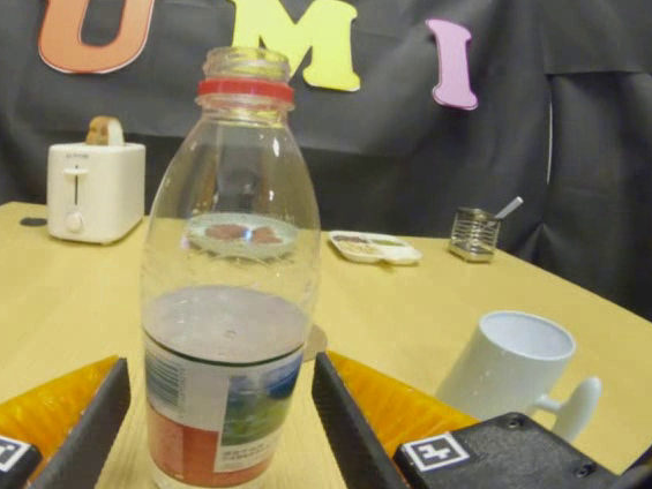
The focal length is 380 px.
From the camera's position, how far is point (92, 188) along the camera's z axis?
434mm

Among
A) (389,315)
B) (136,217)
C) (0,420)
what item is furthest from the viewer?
(136,217)

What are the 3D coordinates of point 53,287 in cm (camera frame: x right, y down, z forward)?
(-26.7, 5.6, 30.5)

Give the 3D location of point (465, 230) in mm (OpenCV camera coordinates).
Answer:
(285, -28, 729)

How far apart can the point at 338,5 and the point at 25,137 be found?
2.696ft

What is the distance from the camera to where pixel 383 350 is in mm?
336

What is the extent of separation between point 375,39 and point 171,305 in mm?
930

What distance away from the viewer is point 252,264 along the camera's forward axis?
106mm

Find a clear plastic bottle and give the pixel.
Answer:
[225, 295]

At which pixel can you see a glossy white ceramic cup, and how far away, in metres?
[517, 365], 0.180 metres

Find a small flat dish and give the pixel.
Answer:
(375, 248)

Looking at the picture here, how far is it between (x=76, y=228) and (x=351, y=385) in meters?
0.468

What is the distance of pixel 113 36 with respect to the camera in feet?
1.976

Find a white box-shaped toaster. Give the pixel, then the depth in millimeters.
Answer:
[96, 188], 436 millimeters

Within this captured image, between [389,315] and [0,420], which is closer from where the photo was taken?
[0,420]

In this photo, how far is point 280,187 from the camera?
0.109 metres

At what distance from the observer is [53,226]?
42.2cm

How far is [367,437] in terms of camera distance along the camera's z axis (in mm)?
94

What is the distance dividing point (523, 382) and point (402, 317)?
0.767ft

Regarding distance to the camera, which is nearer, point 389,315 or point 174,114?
point 389,315

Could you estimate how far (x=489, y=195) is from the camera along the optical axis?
1.017 m

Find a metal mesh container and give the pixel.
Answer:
[473,235]
